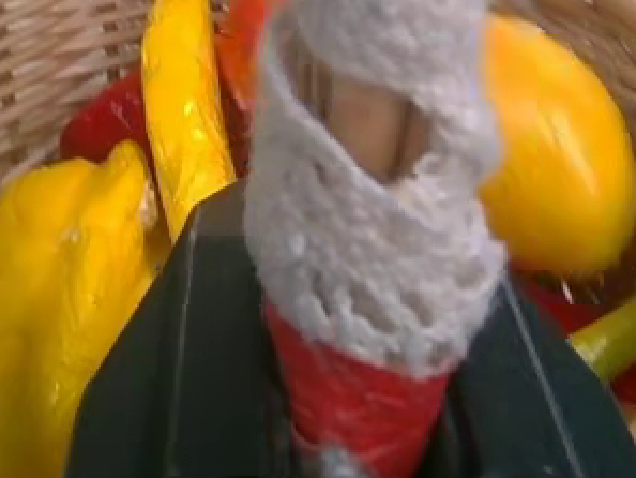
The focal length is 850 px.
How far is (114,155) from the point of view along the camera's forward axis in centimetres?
19.3

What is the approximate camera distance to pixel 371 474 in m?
0.07

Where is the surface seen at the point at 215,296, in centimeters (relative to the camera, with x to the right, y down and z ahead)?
(-0.8, 0.4, 6.7)

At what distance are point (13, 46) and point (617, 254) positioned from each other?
161 mm

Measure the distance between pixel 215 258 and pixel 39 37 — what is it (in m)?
0.17

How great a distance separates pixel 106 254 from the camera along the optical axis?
176 mm

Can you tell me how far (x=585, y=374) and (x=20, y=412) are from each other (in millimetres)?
134

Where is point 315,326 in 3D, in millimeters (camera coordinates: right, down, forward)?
(0, 6, 59)

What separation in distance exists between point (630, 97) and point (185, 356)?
0.570ft

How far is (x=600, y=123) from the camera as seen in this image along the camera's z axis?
19.3 centimetres

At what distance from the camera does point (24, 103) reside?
0.732ft

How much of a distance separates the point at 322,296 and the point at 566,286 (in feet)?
0.54

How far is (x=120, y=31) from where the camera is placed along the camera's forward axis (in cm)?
23.4

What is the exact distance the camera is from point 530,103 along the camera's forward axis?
0.19 metres

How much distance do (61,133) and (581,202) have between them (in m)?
0.13

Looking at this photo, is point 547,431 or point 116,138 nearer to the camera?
point 547,431

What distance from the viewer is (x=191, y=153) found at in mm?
185

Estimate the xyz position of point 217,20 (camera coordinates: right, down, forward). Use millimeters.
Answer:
(-28, -60, 228)

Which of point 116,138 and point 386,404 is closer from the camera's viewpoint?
point 386,404

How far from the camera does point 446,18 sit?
0.186ft
